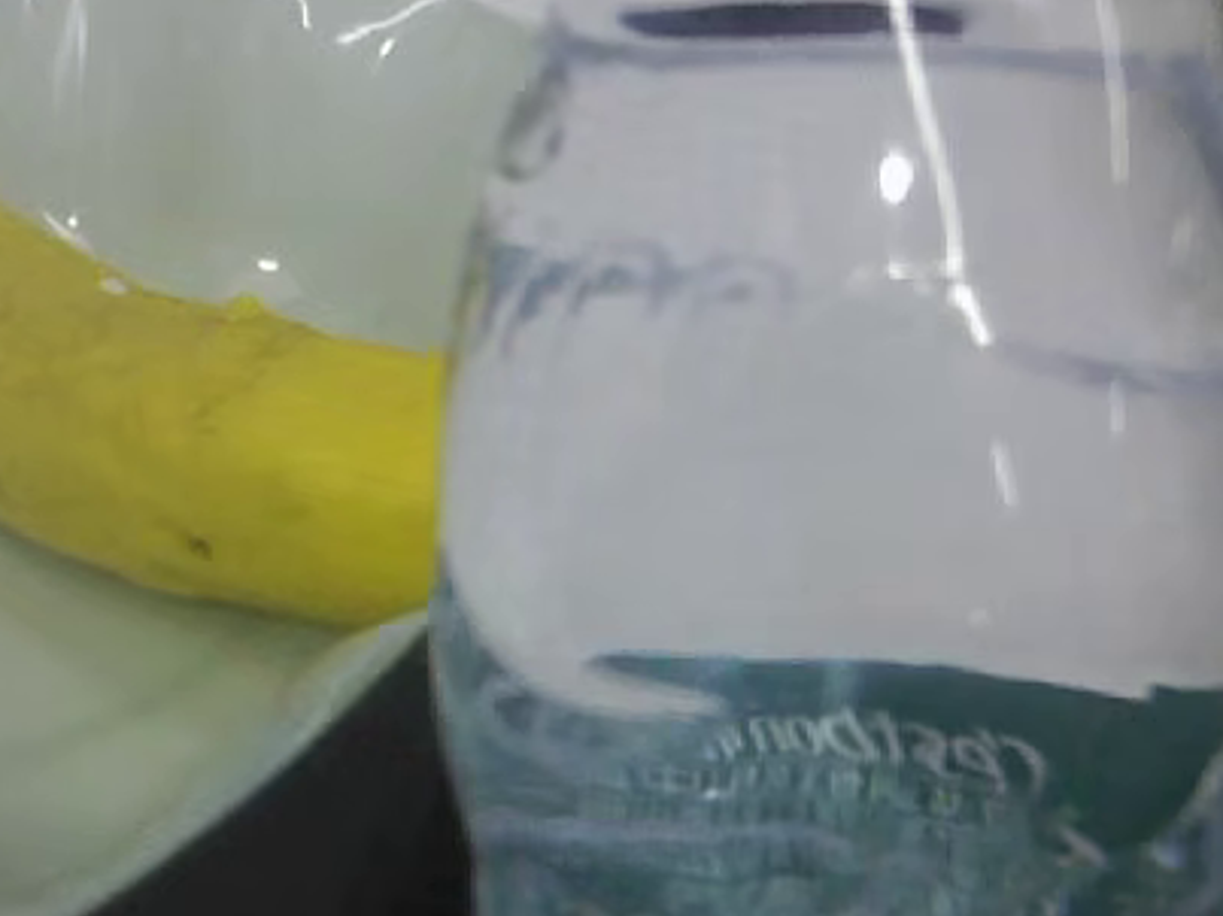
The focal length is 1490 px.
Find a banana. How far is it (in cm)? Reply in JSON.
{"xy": [226, 453], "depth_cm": 19.3}
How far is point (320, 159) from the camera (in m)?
0.289
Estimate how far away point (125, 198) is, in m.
0.287
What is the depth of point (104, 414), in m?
0.204
